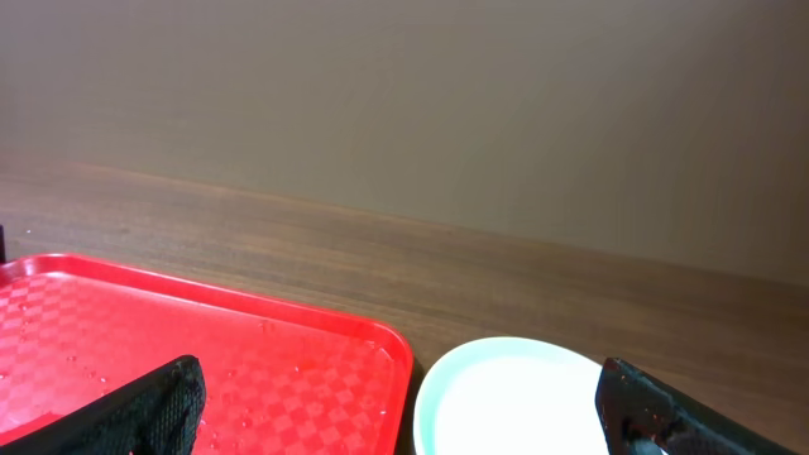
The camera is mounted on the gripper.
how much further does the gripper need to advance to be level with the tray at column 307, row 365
around 186 mm

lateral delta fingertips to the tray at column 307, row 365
left 78 mm

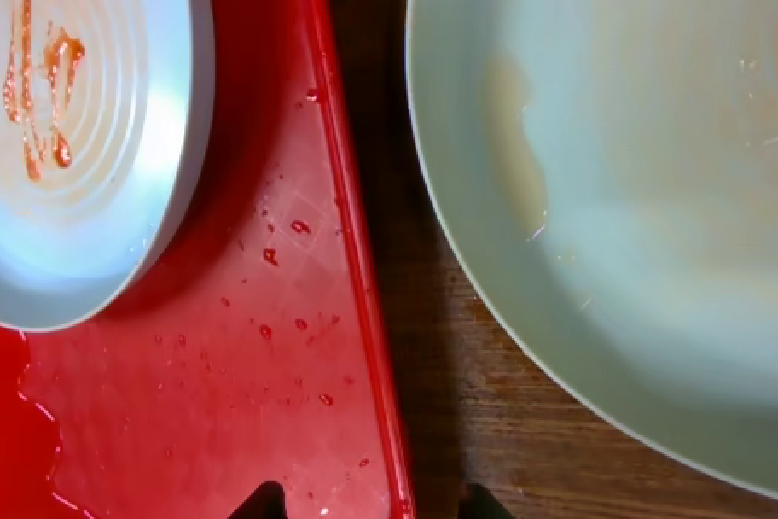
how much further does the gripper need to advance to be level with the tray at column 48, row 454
around 124 mm

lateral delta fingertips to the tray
left 146 mm

